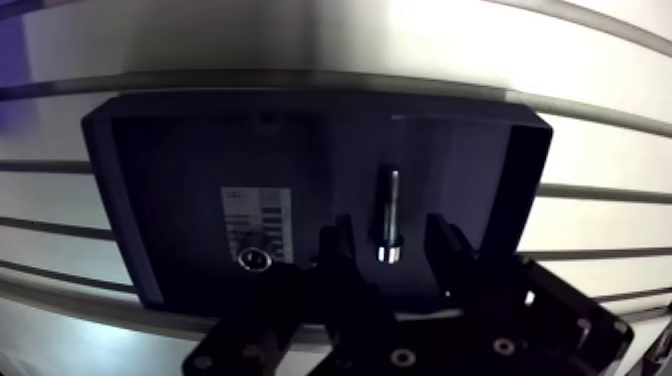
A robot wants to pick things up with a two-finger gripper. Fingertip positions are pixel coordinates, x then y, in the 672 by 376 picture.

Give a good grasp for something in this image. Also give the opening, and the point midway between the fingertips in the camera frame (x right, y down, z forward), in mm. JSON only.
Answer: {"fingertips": [[227, 228], [279, 273]], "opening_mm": 40, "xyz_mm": [-37, 33, 208]}

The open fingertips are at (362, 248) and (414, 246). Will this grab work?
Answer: Yes

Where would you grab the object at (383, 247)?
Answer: [[346, 228], [428, 216]]

